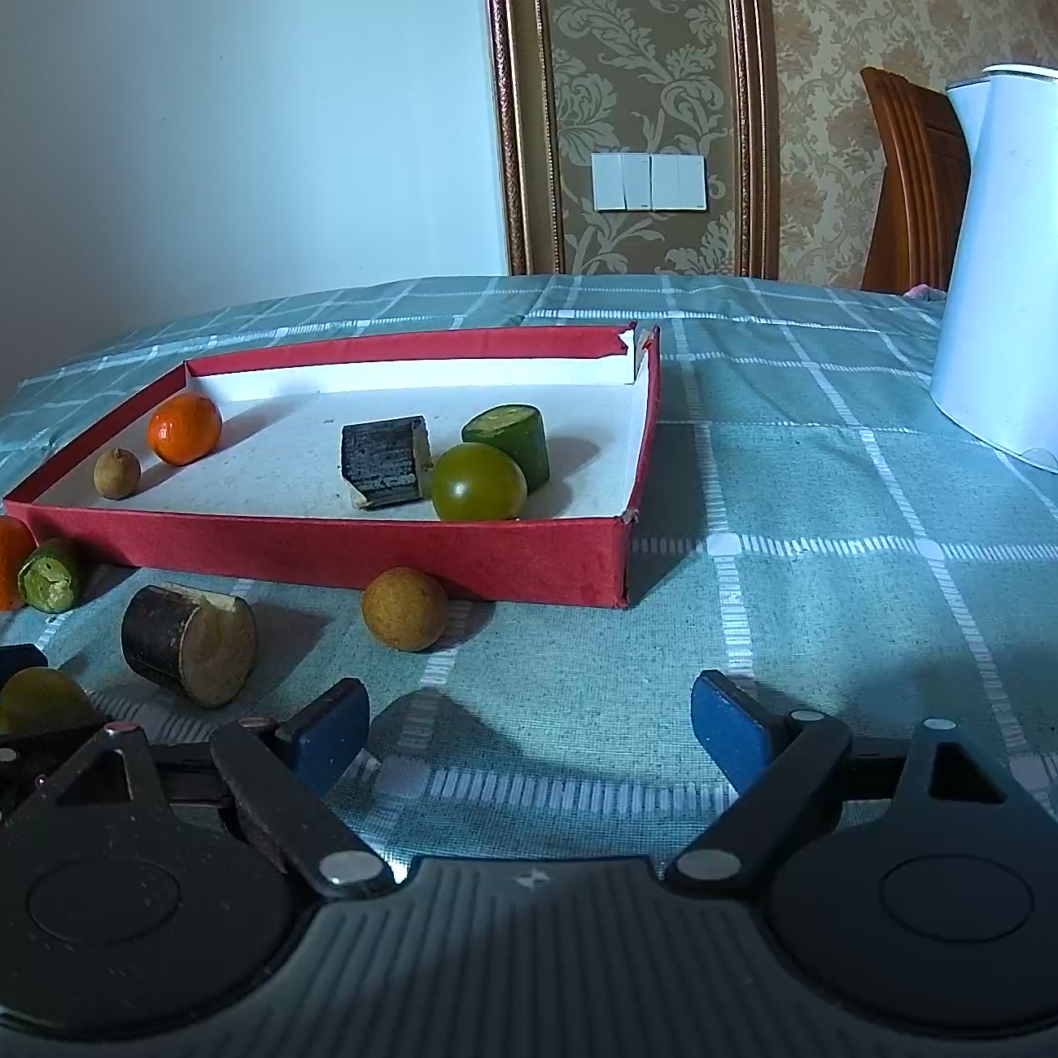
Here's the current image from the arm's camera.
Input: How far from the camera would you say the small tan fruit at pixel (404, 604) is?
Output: ~0.174 metres
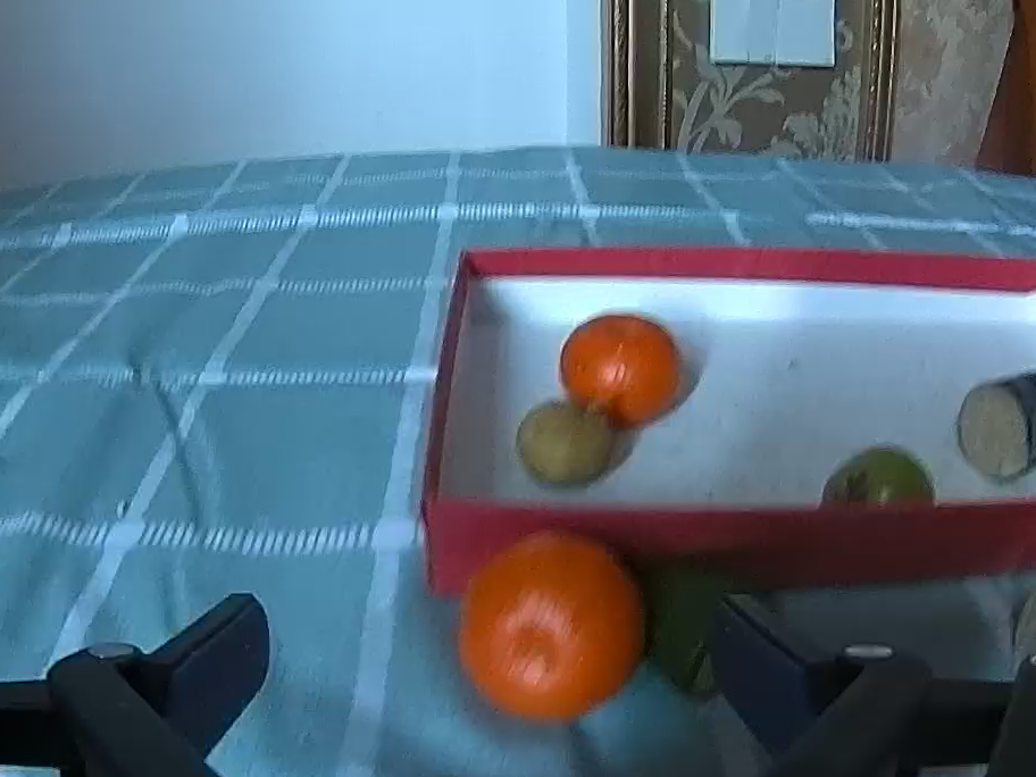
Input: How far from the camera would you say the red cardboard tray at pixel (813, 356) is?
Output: ~0.344 metres
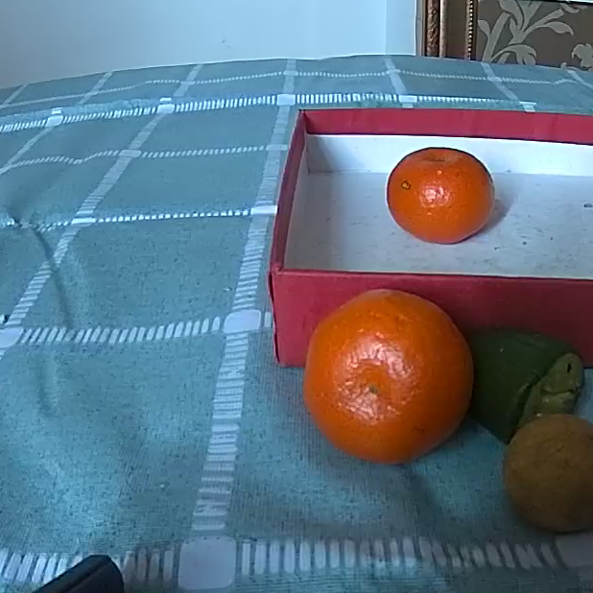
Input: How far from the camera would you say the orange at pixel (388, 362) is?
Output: ~0.169 metres
